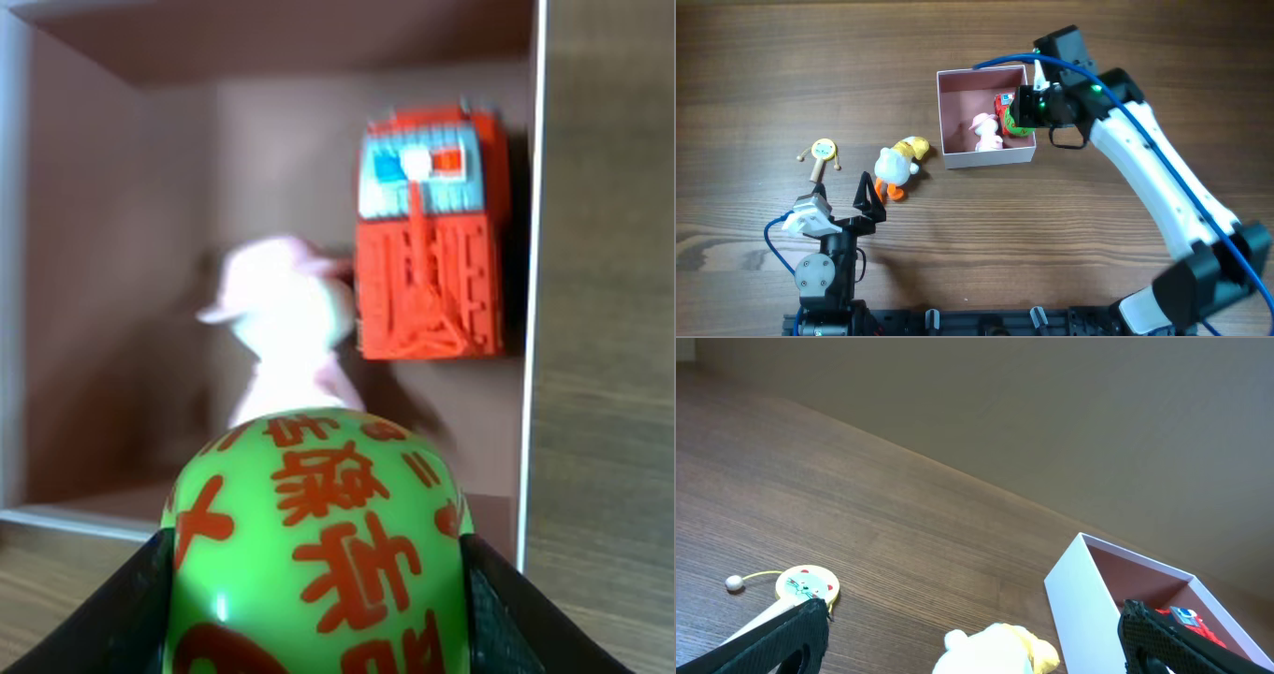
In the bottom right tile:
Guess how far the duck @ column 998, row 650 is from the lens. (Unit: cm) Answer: About 20.9 centimeters.
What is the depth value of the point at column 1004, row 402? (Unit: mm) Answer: Estimated at 553 millimeters.
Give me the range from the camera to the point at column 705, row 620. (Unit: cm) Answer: 21.8 centimeters from the camera.
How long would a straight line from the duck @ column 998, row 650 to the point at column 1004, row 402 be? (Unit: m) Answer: About 0.452 meters.
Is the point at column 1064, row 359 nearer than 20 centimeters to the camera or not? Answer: nope
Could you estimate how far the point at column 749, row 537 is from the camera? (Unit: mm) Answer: 289 millimeters, roughly.
